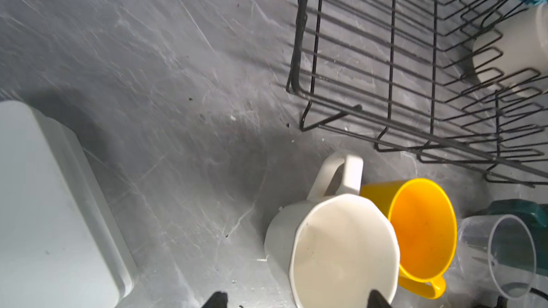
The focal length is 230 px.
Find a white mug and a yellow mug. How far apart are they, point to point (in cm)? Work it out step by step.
White mug: at (532, 44), depth ~ 29.2 cm
Yellow mug: at (413, 202), depth ~ 23.7 cm
Difference in the image plane ~ 25.5 cm
Depth difference = 29.2 - 23.7 = 5.5 cm
Straight-line distance = sqrt(difference in the image plane**2 + depth difference**2) = sqrt(25.5**2 + 5.5**2) = 26.1 cm
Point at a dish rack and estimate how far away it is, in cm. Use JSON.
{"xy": [390, 23], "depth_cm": 34.2}
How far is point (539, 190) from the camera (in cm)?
43.9
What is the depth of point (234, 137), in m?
0.243
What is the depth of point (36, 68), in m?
0.191
